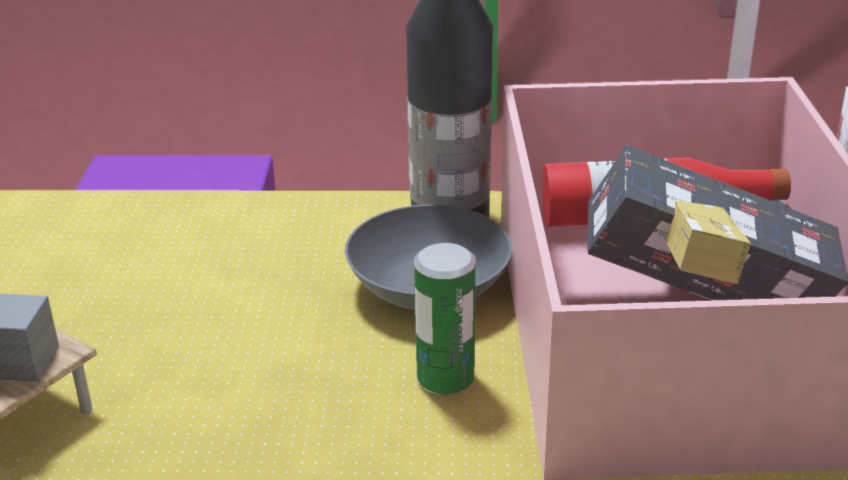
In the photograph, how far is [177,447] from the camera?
1.007m

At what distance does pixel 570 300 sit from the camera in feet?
3.861

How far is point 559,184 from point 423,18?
0.716ft

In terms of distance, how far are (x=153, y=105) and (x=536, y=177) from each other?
8.227ft

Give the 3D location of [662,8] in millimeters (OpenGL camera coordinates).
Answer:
(846, 821, -4173)

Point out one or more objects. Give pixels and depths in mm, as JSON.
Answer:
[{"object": "box", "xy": [771, 228], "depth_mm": 1014}, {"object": "bowl", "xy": [417, 229], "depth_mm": 1249}]

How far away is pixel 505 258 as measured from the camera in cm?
117.1

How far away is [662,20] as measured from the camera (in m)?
4.078

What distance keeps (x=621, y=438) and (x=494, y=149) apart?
2.381m

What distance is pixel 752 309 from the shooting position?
2.891 ft

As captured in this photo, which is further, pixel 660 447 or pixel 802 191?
pixel 802 191

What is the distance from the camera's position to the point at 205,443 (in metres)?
1.011

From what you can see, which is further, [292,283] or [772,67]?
[772,67]

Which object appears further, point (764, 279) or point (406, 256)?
point (406, 256)

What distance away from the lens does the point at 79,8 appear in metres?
4.262

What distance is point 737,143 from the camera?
1.251m

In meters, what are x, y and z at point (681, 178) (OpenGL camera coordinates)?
(0.222, 0.053, -1.016)

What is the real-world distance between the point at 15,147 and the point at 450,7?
98.31 inches
